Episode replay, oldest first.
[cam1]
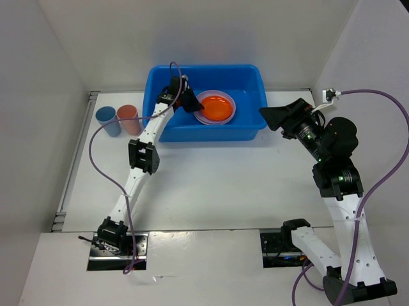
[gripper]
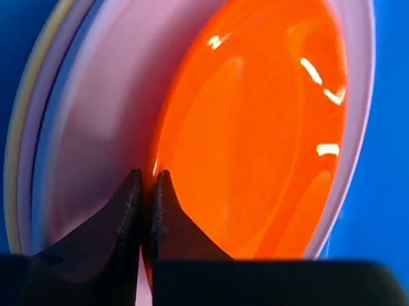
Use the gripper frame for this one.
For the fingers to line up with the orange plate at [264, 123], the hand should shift 5 cm right.
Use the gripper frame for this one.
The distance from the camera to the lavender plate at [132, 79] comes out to 15 cm.
